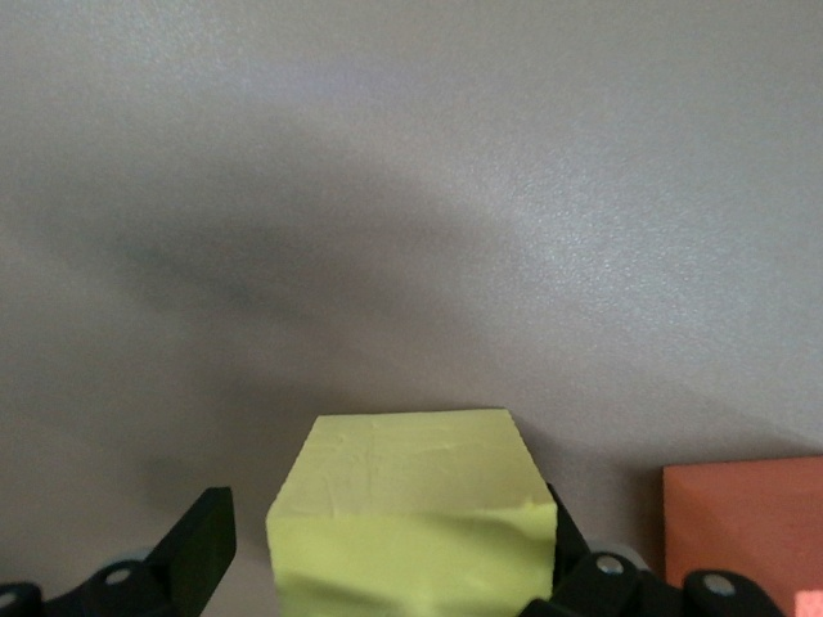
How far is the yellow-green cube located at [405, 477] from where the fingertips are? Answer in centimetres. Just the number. 4.7
